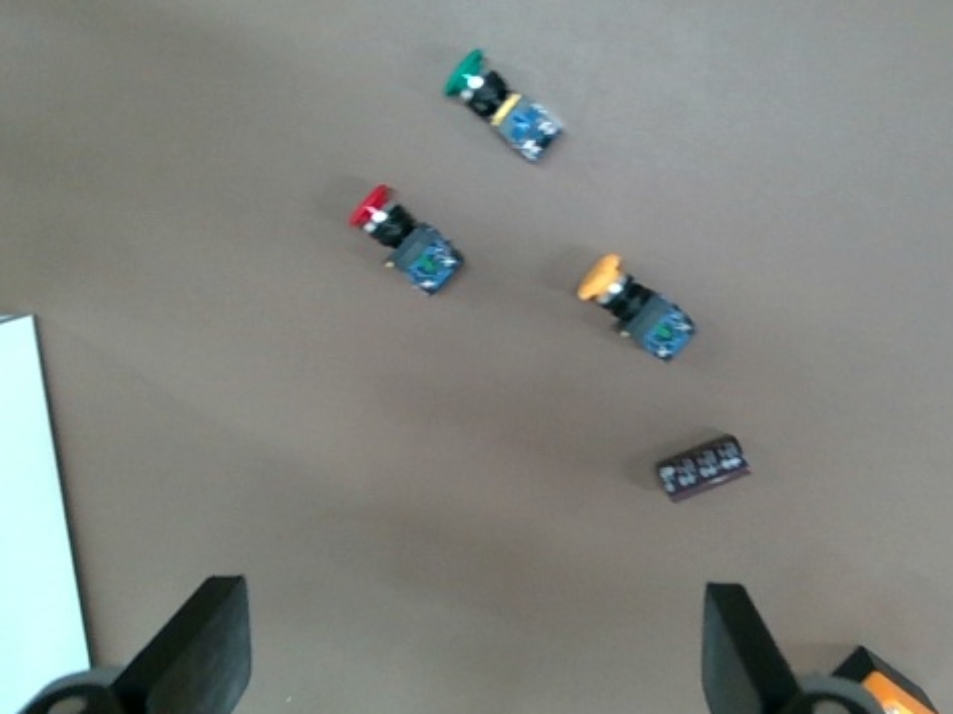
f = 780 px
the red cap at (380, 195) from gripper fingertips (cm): 40.5
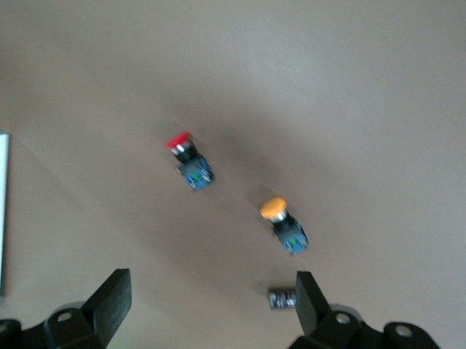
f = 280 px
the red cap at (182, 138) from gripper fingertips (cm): 25.6
